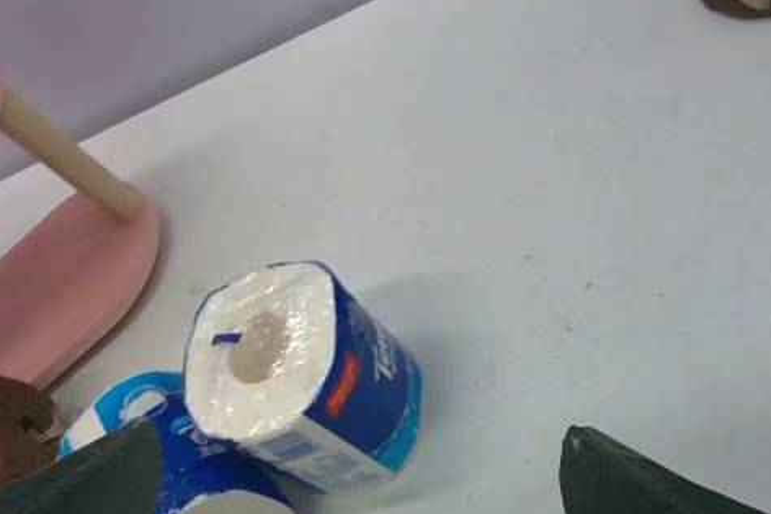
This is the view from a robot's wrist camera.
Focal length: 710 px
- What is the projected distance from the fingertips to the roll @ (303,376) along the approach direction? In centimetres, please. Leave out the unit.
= 13.8
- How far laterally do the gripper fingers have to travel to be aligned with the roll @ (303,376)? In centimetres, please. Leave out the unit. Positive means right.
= -3.1
